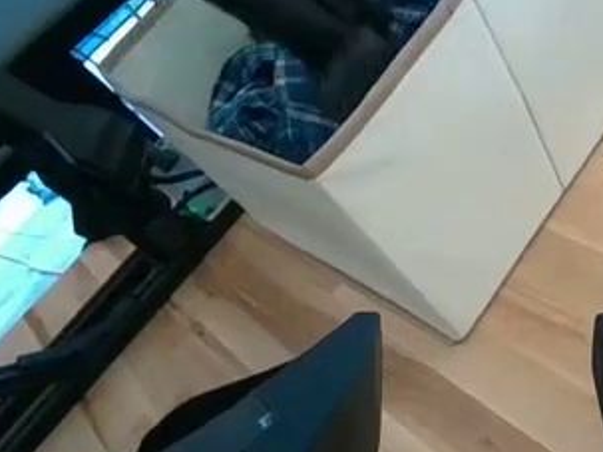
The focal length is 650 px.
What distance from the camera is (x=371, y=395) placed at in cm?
9.0

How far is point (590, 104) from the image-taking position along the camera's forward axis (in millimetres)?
453

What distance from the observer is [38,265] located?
270.4cm

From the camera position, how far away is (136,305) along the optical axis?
0.679m

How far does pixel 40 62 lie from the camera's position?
38.30 inches

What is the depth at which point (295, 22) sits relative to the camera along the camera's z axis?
0.425 metres

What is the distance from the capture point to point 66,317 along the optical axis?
2.486ft

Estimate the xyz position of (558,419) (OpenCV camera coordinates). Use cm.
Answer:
(16.2, 12.3, 38.7)

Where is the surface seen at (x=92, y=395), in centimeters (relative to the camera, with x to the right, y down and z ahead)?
(-19.3, 16.1, 67.0)

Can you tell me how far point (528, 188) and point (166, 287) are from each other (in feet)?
1.280

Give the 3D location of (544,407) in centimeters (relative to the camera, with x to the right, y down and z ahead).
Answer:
(15.6, 11.8, 39.6)

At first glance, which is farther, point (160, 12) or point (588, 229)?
point (160, 12)

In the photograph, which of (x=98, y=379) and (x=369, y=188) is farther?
(x=98, y=379)

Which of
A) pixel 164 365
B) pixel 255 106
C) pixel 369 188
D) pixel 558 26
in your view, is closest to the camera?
pixel 369 188

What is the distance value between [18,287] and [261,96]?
2426 mm

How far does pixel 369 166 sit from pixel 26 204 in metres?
2.909

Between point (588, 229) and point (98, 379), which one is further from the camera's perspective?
point (98, 379)

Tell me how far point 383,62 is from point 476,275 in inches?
6.26

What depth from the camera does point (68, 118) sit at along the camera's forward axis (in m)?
0.588

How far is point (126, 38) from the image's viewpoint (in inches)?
22.40

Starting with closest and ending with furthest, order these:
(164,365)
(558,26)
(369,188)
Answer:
(369,188) → (558,26) → (164,365)

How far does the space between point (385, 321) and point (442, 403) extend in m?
0.091

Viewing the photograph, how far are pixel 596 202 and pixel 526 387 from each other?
0.152 m
